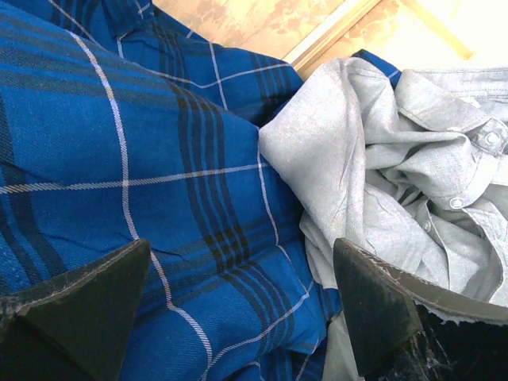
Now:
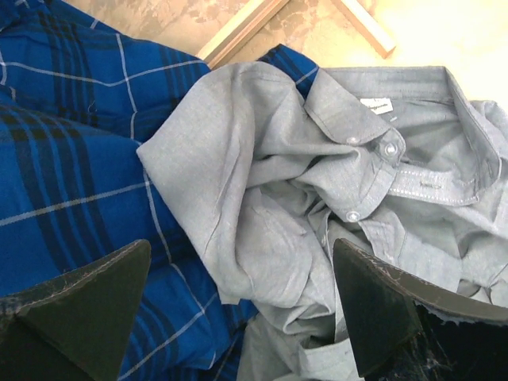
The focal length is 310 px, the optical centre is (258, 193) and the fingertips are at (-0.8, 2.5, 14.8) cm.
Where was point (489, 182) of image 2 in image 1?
out of view
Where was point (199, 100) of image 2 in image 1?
[320, 84]
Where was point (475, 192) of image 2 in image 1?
out of view
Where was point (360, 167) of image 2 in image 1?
[467, 153]
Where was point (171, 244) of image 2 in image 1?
[278, 226]
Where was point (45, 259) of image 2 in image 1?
[190, 220]
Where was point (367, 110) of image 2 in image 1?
[463, 103]
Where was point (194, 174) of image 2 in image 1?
[320, 151]
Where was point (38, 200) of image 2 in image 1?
[187, 164]
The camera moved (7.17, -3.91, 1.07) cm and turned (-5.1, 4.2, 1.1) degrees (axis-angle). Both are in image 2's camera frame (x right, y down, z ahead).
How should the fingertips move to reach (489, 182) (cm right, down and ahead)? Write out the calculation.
In image 1: out of view, so can't triangulate
Depth by eye ≈ 27.2 cm
Right of the camera ≈ 20.6 cm
Down from the camera ≈ -1.0 cm
From the fingertips = (right, down, depth) − fingertips = (20.6, -1.0, 27.2) − (-0.8, 2.5, 14.8) = (21.4, -3.5, 12.4) cm
Between the fingers? no
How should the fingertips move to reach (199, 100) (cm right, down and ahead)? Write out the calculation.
In image 1: (320, 84)
Lens distortion: small
With the camera's turn undone = (320, 84) rotated by (5.1, -4.2, -1.1) degrees = (296, 52)
Disparity in x = 296 − 199 = 97 px
Pixels from centre = 296 − 258 = 38 px
Depth = (focal length × move right − pixels from centre × move ahead) / disparity = (310 × 7.17 − 38 × 1.07) / 97 = (2222.7 − 40.66) / 97 = 2182.04 / 97 = 22.5 cm
Right of the camera = (x − centre x) × depth / focal length = (199 − 258) × 22.5 / 310 = -4.3 cm
Down from the camera = (y − centre y) × depth / focal length = (100 − 193) × 22.5 / 310 = -6.8 cm
From the fingertips = (right, down, depth) − fingertips = (-4.3, -6.8, 22.5) − (-0.8, 2.5, 14.8) = (-3.5, -9.3, 7.7) cm
Between the fingers? no
